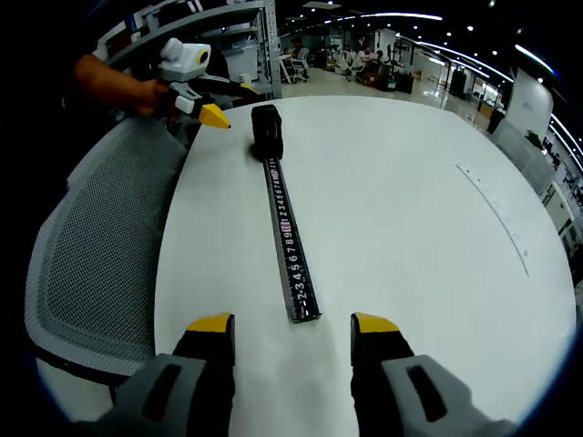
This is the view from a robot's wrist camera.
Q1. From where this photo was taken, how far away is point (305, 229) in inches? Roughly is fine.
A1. 9

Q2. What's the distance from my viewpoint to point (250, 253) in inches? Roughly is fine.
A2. 8

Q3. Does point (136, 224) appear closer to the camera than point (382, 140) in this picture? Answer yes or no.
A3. Yes

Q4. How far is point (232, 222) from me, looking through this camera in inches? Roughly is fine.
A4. 9

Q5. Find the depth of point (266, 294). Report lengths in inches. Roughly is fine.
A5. 7

